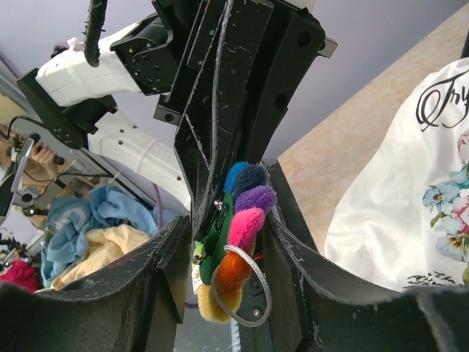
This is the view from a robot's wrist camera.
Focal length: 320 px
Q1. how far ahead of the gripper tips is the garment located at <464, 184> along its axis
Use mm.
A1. About 130 millimeters along the axis.

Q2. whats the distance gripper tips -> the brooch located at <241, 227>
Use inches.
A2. 1.4 inches from the fingertips.

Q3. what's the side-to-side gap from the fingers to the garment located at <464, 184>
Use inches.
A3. That's 9.9 inches right.

